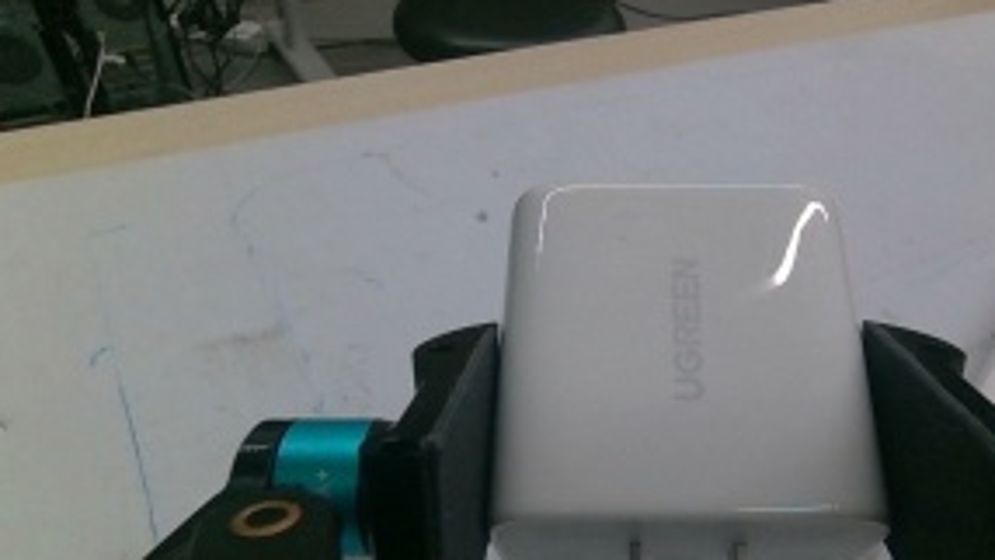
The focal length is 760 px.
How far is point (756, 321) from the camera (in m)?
0.10
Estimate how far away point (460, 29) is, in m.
0.93
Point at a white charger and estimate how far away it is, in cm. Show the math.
Location: (687, 457)
Edges: (499, 434), (871, 434)
Apparent size = 871 - 499 = 372 px
True size ~ 4.6 cm
Distance from the camera = focal length * true size / apparent size = 760 * 4.6 / 372 = 9.4 cm
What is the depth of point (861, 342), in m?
0.10
